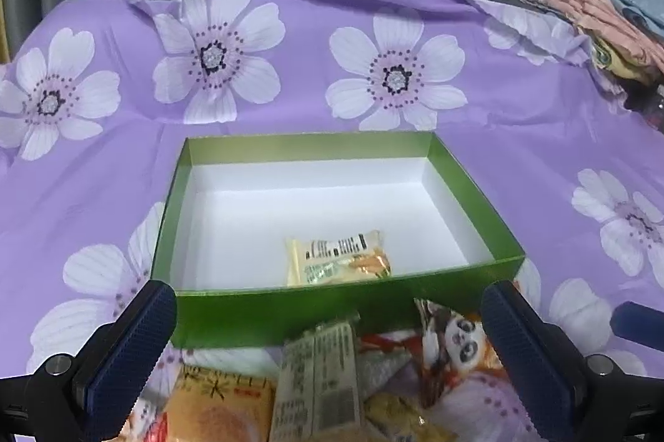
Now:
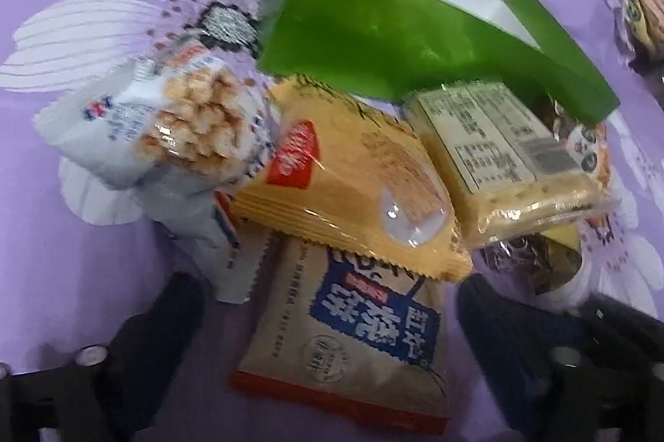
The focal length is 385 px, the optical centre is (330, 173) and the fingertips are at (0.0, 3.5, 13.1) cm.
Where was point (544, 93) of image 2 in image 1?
[410, 301]
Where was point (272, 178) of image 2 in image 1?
out of view
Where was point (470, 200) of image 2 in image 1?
out of view
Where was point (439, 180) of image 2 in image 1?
[260, 432]
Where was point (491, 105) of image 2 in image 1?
[322, 355]
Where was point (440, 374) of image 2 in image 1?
out of view
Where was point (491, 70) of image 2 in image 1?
[350, 305]
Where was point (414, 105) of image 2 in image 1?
[282, 353]
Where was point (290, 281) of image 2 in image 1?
out of view
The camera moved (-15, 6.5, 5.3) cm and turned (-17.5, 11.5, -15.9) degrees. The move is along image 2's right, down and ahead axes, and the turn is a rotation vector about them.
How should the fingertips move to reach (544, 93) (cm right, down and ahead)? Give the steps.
In image 1: (410, 301)
Lens distortion: too large to triangulate
Depth by eye ≈ 22.2 cm
Right of the camera ≈ 14.1 cm
Down from the camera ≈ -5.3 cm
From the fingertips = (right, down, depth) − fingertips = (14.1, -5.3, 22.2) − (0.0, 3.5, 13.1) = (14.1, -8.8, 9.1) cm
Between the fingers? no
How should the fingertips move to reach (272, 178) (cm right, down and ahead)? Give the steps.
In image 1: out of view, so can't triangulate
Depth by eye ≈ 11.2 cm
Right of the camera = (x − centre x) × depth / focal length = (272 − 330) × 11.2 / 385 = -1.7 cm
Down from the camera = (y − centre y) × depth / focal length = (178 − 173) × 11.2 / 385 = 0.1 cm
From the fingertips = (right, down, depth) − fingertips = (-1.7, 0.1, 11.2) − (0.0, 3.5, 13.1) = (-1.7, -3.4, -1.9) cm
Between the fingers? no
